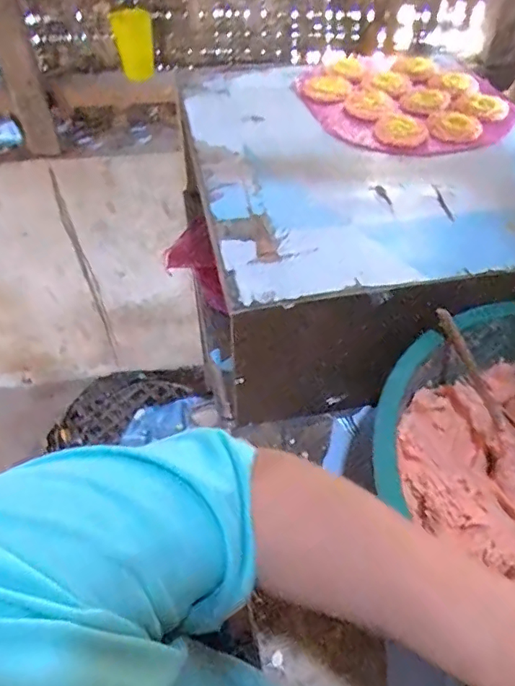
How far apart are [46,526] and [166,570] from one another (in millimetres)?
65

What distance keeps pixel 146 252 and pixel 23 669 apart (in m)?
1.196

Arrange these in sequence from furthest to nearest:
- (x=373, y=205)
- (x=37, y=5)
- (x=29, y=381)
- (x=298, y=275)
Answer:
(x=29, y=381) → (x=37, y=5) → (x=373, y=205) → (x=298, y=275)

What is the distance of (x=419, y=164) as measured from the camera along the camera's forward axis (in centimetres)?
72.1

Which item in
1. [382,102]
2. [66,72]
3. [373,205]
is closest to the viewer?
[373,205]

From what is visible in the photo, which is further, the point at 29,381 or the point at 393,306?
the point at 29,381

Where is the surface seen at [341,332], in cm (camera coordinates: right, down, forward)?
(11.1, -1.3, 68.7)

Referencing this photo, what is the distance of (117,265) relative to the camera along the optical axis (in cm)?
131.9

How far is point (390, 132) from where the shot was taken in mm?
775

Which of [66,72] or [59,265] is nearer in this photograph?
[66,72]

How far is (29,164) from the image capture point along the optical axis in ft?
3.442

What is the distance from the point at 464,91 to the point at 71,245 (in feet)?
2.978

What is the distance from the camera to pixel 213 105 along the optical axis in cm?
79.9

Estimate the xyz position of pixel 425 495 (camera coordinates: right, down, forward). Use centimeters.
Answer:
(17.4, 15.8, 54.2)

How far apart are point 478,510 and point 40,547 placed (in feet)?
1.541

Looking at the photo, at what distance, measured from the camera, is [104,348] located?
1.567 m

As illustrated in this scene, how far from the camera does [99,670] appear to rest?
0.657ft

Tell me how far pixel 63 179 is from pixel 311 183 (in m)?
0.626

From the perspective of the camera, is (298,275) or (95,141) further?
(95,141)

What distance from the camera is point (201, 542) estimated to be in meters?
0.268

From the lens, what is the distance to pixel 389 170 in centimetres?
71.7

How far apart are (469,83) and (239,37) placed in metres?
0.515

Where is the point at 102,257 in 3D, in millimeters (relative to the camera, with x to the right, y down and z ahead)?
(-382, -210, 1293)
